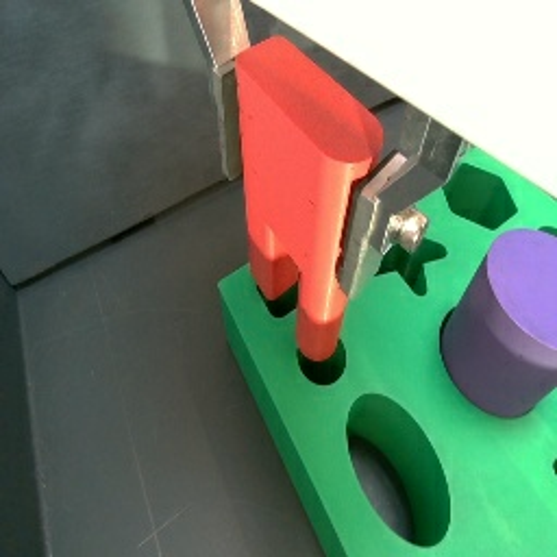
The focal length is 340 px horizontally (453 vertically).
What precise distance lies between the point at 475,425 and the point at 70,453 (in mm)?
230

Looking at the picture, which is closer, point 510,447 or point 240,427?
point 510,447

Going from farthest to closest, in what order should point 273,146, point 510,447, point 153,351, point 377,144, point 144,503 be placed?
point 153,351
point 144,503
point 510,447
point 273,146
point 377,144

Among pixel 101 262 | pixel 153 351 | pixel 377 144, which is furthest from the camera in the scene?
pixel 101 262

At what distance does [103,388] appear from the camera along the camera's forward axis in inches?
9.02

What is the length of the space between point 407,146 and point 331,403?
0.10 m

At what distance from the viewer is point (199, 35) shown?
0.13 meters

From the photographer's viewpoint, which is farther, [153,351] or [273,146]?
[153,351]

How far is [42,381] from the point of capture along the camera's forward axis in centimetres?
23.2

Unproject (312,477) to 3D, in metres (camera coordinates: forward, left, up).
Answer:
(0.156, -0.018, -0.068)

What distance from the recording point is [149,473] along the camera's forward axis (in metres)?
0.20

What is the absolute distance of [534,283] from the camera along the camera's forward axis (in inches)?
5.63

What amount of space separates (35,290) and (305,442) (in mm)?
234

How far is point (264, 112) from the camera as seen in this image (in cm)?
13.0

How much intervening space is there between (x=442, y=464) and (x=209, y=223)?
0.22 m

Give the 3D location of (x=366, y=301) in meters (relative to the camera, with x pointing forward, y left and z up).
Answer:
(0.200, -0.055, -0.009)

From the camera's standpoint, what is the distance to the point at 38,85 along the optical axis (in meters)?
0.26

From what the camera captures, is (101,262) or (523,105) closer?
(523,105)

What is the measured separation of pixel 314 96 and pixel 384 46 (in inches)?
2.12

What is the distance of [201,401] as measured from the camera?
0.738ft

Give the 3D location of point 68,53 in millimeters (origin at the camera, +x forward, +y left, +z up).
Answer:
(260, 157, 132)

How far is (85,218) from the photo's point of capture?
27.6 centimetres

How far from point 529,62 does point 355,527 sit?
0.14 meters
